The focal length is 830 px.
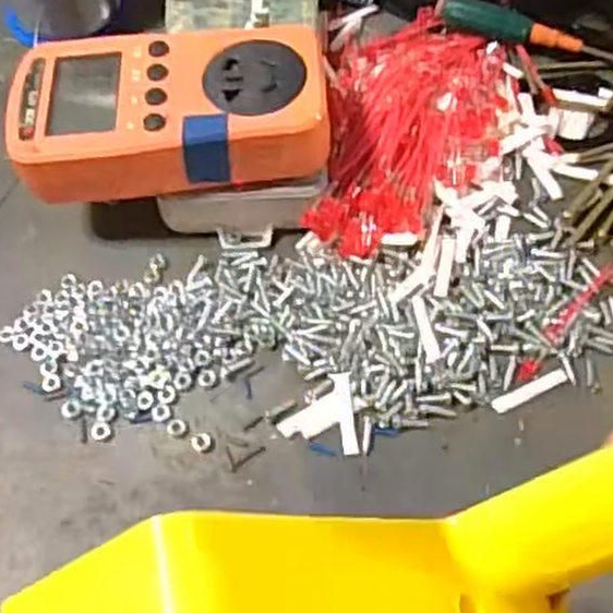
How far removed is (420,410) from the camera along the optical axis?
32.6 cm

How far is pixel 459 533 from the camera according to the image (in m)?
0.156

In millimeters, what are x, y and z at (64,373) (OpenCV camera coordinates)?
(-98, 27, 340)

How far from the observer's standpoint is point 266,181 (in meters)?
0.340

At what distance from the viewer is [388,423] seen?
0.325 meters

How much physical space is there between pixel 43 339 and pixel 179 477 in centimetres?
8.5

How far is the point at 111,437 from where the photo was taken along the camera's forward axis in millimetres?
327

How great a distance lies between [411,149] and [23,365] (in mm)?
189

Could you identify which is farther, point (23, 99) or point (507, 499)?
point (23, 99)

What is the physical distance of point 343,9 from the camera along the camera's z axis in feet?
1.457

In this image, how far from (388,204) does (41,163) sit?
0.141 meters

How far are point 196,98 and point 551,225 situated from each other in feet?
0.545

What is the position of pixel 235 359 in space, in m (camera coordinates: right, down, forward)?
(-0.029, 0.022, 0.340)

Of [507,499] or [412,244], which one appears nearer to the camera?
[507,499]

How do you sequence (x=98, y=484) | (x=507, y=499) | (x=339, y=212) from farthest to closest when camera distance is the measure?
(x=339, y=212) > (x=98, y=484) > (x=507, y=499)

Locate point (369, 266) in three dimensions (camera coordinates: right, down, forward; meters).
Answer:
(0.027, -0.017, 0.354)

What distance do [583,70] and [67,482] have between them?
1.025 feet

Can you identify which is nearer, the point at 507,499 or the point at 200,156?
the point at 507,499

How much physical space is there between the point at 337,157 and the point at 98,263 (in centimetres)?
11.6

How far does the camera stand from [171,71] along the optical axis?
13.21 inches

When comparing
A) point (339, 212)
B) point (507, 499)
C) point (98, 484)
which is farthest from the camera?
point (339, 212)

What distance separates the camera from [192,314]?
34.7 centimetres

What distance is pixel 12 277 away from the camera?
1.204 feet
